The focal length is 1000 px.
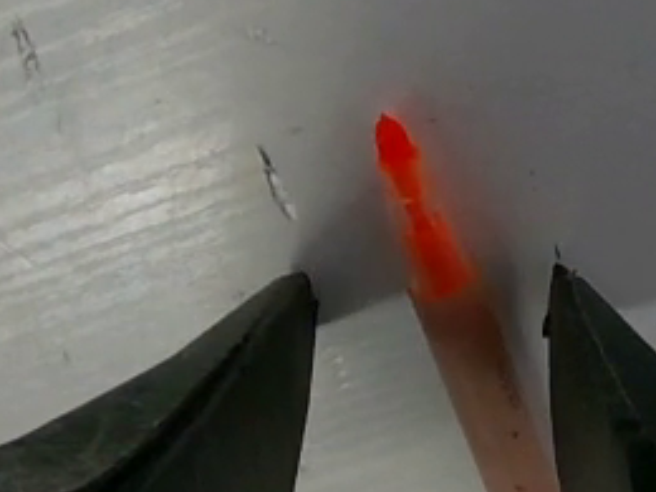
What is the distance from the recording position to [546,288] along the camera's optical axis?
0.149 metres

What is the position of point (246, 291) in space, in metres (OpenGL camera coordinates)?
(-0.012, -0.007, -0.154)

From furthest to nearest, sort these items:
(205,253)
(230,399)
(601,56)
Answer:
(205,253) > (601,56) > (230,399)

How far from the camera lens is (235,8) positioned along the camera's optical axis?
0.430 ft

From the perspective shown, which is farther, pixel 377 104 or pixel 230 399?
pixel 377 104

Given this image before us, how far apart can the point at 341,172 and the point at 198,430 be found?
5.8 centimetres

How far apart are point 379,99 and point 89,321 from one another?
59mm

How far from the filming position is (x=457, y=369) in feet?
0.511

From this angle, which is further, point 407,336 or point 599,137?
point 407,336

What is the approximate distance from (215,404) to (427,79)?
5.6cm

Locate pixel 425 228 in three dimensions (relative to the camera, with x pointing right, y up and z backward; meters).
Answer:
(0.014, 0.003, -0.143)

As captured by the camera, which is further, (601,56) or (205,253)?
(205,253)

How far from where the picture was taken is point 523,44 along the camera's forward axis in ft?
0.425

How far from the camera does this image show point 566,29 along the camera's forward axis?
127 millimetres

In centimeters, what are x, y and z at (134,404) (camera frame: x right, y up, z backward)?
(-1.8, -1.5, -9.9)

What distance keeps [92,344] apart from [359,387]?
0.139 feet

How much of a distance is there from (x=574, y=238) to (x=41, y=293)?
8.1 centimetres

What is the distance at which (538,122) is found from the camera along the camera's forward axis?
135mm

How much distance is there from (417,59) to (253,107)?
2.4 centimetres

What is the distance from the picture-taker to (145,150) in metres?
0.143

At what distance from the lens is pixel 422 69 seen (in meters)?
0.133

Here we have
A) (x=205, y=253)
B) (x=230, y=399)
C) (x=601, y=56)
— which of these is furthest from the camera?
(x=205, y=253)

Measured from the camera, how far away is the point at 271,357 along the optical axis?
124mm
